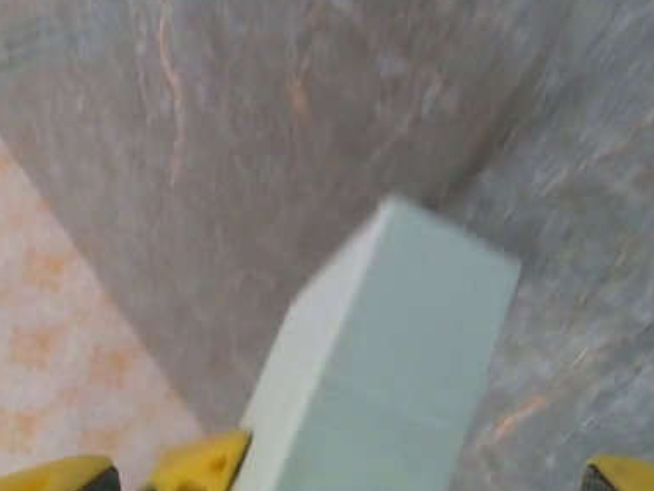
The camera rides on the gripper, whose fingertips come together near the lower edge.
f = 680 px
1. I'd like the distance from the camera to the box at column 382, row 410. Use a full sentence.
The range from the camera to the box at column 382, row 410 is 0.150 m.
2. how far left-right is the box at column 382, row 410 relative to the hand
Use a full sentence.
The lateral move that lines the hand up with the box at column 382, row 410 is 0.008 m to the right.
